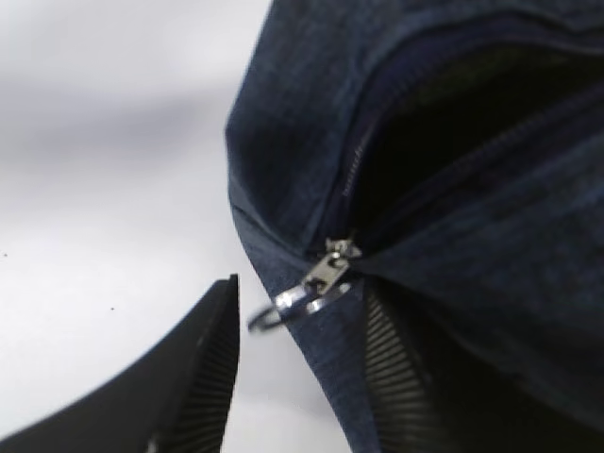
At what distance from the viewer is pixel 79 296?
0.202m

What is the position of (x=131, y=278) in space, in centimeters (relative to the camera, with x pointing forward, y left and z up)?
(20.8, 7.7, -3.1)

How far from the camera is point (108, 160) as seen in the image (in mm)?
230

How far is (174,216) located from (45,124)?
0.268 feet

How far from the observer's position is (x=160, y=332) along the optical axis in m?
0.200

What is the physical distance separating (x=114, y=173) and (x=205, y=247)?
0.059 metres

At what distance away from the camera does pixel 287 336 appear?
205mm

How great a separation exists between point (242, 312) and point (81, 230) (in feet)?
0.271

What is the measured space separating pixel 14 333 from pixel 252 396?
101 millimetres

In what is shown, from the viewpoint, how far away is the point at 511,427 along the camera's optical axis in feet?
0.196

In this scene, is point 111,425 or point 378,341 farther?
point 378,341

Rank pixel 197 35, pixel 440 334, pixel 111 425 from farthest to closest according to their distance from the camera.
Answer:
1. pixel 197 35
2. pixel 440 334
3. pixel 111 425

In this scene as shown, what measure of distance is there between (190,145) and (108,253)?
0.067m

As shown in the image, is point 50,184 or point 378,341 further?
point 50,184

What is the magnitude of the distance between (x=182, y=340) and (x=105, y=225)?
0.488ft

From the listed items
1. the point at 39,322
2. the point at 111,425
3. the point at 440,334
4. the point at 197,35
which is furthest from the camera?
the point at 197,35

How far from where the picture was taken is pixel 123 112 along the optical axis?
242 mm

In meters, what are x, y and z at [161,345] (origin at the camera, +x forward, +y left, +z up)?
(0.085, 0.026, -0.025)

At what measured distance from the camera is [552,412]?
64 millimetres

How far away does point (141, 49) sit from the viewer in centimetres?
26.0

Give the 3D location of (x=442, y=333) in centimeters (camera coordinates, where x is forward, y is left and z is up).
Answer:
(8.8, -2.6, -2.4)

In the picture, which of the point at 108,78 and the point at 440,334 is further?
the point at 108,78

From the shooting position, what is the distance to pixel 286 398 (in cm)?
19.5
